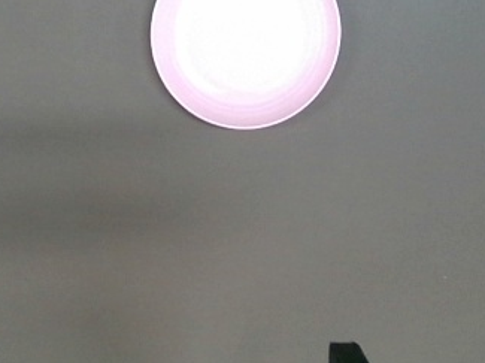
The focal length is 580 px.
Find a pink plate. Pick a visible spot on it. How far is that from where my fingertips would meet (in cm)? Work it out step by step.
Where the fingertips would meet: at (159, 354), depth ≈ 16.4 cm
Pink plate: at (245, 23), depth ≈ 61.3 cm
Ahead = object depth − fingertip depth = 61.3 − 16.4 = 44.9 cm
Right of the fingertips ≈ 6.2 cm
Down from the fingertips ≈ -18.8 cm
Total distance = √(ahead² + right² + down²) = √(44.9² + 6.2² + (-18.8)²) = 49.1 cm
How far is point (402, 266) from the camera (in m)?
0.67
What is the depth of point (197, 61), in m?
0.62
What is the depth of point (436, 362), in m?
0.70
